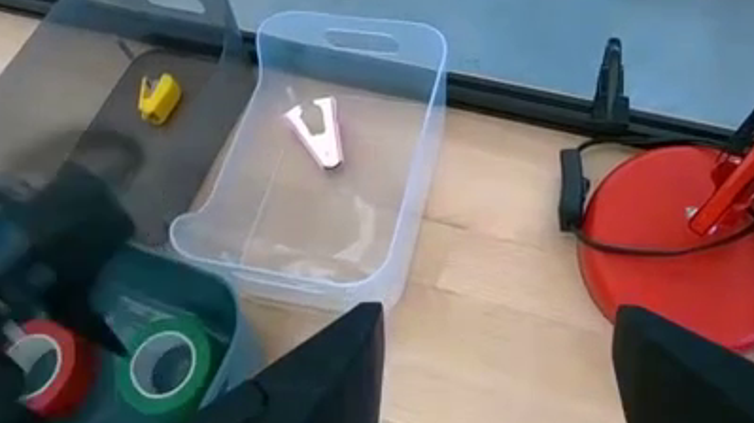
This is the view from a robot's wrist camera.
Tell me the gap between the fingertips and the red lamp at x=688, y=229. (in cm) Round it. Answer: It measures 29 cm.
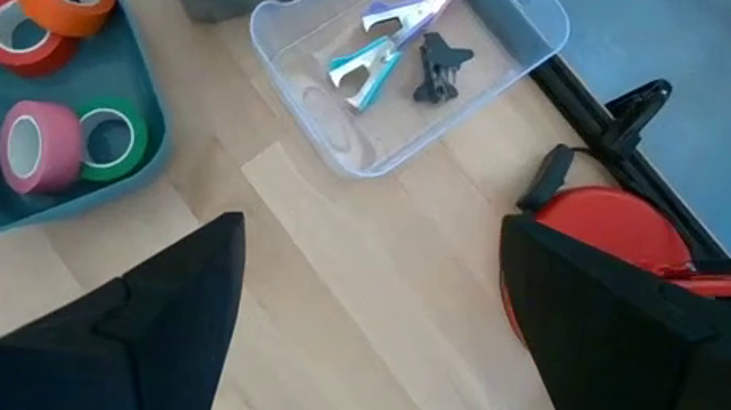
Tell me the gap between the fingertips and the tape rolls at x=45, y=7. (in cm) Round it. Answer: It measures 34 cm.
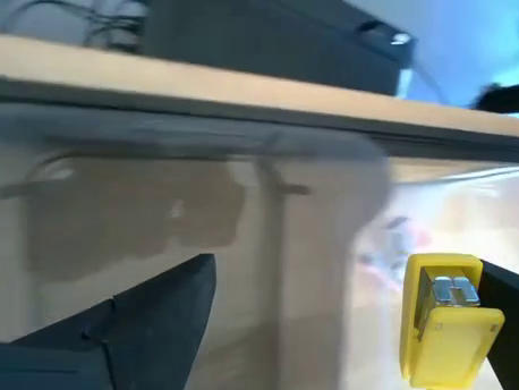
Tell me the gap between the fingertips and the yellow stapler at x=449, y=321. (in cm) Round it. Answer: It measures 3 cm.
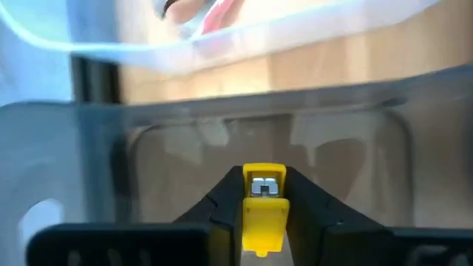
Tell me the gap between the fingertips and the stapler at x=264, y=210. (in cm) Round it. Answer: It measures 3 cm.
